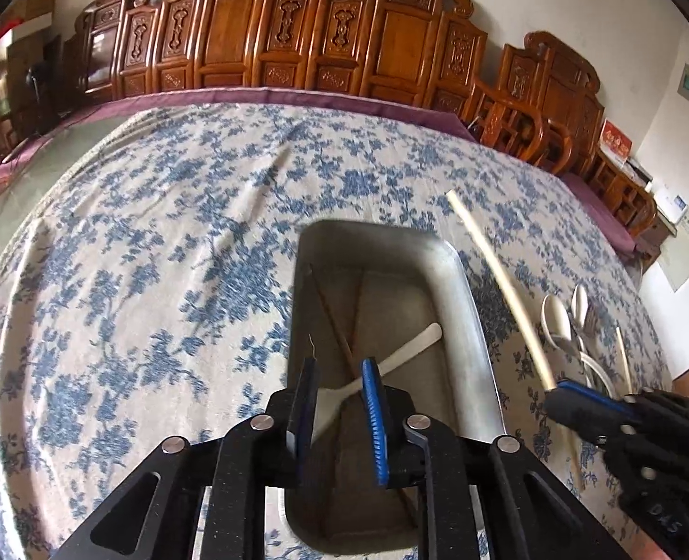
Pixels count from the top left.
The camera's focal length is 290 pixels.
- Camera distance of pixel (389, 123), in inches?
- 21.0 in
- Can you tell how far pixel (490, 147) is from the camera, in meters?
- 0.869 m
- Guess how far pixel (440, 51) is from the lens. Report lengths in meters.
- 0.893 m
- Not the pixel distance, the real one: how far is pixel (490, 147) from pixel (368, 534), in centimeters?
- 109.0 cm
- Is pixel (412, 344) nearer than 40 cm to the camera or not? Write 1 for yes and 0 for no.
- 1
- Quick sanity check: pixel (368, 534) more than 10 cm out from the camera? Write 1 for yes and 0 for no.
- 1
